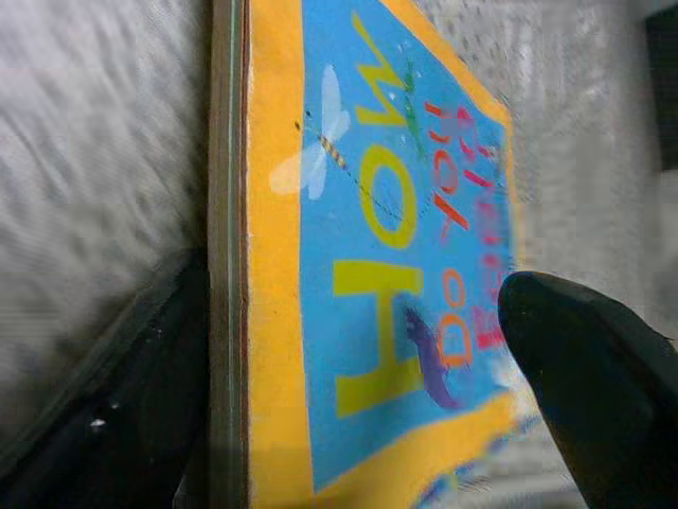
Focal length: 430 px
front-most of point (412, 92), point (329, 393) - point (329, 393)
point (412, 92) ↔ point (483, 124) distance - 2.6 inches
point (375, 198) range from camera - 4.5 inches
